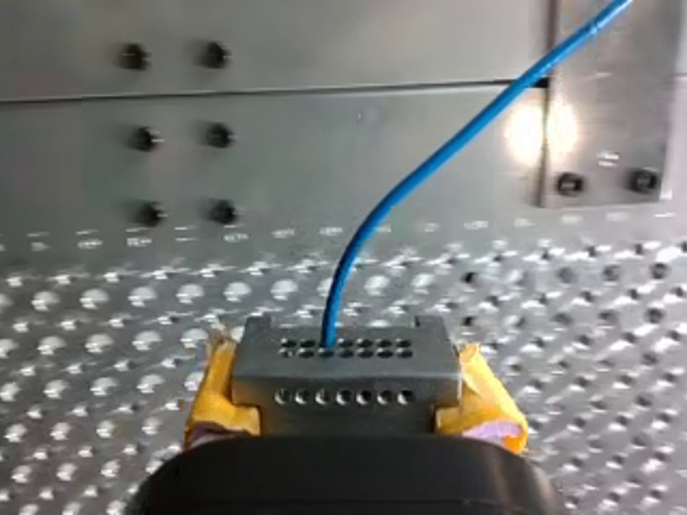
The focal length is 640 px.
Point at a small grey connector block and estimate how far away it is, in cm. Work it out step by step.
Location: (366, 387)
Edges: (232, 377), (458, 374)
Apparent span = √((458 − 232)² + (377 − 374)²) = 226 px
True span ≈ 4.1 cm
Depth = focal length × true span ÷ apparent span = 640 × 4.1 ÷ 226 = 11.6 cm
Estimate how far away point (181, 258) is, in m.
0.271
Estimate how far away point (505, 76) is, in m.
0.256
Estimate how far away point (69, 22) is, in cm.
24.7
